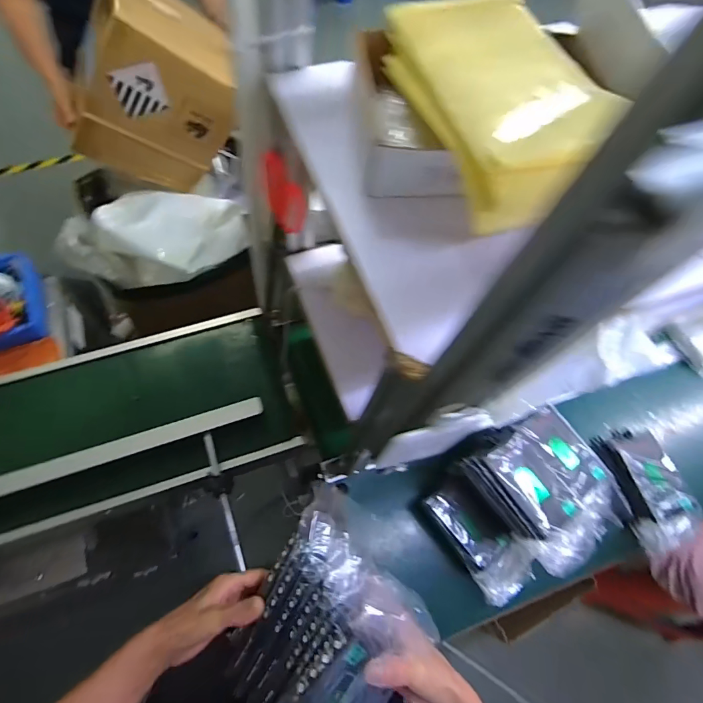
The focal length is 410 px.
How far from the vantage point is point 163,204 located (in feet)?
3.625

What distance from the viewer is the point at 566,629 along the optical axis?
166.5 cm

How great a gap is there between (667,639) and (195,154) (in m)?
2.089

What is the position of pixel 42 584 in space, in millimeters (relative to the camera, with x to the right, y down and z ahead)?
(-514, 387, 617)

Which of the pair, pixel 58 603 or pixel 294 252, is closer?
pixel 294 252

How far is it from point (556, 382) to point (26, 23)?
53.32 inches

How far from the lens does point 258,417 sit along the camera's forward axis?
70.5 cm

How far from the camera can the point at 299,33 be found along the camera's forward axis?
44.1cm

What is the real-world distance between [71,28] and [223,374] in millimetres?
1013

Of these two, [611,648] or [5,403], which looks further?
[611,648]

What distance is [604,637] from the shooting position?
1568 millimetres

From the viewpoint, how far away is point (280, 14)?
419 millimetres

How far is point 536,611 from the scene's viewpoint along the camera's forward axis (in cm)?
99.2

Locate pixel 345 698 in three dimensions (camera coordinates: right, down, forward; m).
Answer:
(-0.007, 0.294, 0.333)

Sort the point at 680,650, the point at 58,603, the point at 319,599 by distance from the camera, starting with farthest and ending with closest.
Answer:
the point at 680,650, the point at 58,603, the point at 319,599

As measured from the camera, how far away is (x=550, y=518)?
1.899 feet

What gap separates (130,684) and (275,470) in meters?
0.902

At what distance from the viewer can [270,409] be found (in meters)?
0.717

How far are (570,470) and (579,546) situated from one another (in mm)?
105

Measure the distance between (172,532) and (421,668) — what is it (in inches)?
40.46

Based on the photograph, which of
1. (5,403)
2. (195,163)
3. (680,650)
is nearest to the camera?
(5,403)

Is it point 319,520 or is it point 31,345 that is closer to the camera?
point 319,520

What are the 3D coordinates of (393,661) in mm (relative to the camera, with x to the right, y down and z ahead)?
(34, 270, 347)
